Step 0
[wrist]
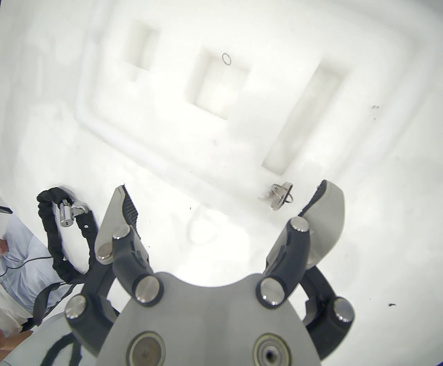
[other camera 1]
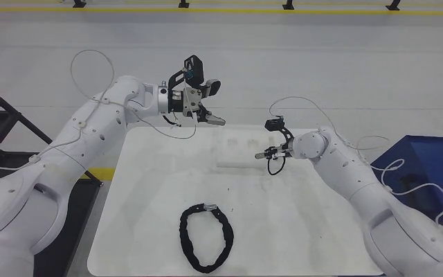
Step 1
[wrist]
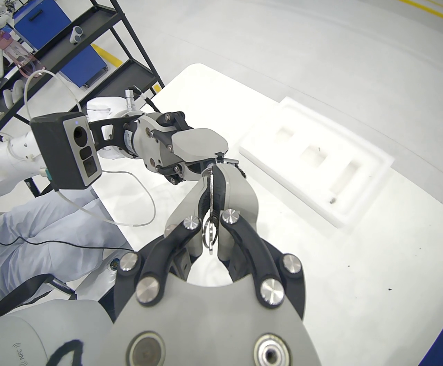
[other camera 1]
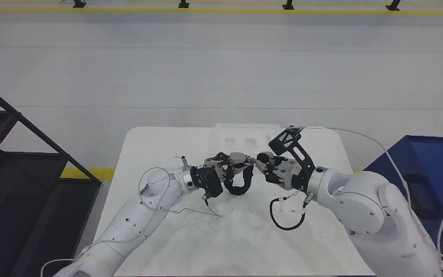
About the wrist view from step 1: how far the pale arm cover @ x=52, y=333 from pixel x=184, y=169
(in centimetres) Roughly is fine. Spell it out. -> thirty-nine centimetres
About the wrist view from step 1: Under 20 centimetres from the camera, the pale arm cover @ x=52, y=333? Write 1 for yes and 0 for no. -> 0
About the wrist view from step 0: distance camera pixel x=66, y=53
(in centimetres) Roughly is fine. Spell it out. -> twenty-three centimetres
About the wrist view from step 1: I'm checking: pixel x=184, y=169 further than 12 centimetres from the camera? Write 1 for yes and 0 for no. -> 1
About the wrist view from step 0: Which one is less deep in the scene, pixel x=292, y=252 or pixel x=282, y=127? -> pixel x=292, y=252
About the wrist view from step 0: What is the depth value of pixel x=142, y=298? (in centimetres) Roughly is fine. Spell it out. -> five centimetres
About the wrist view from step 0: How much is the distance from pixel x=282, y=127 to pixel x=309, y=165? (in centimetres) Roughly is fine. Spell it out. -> four centimetres
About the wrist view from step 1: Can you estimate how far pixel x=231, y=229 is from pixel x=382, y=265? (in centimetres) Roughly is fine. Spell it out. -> forty-six centimetres
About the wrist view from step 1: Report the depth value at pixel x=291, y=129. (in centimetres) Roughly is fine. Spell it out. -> forty-four centimetres
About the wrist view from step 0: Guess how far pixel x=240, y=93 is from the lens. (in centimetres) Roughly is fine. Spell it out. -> fourteen centimetres
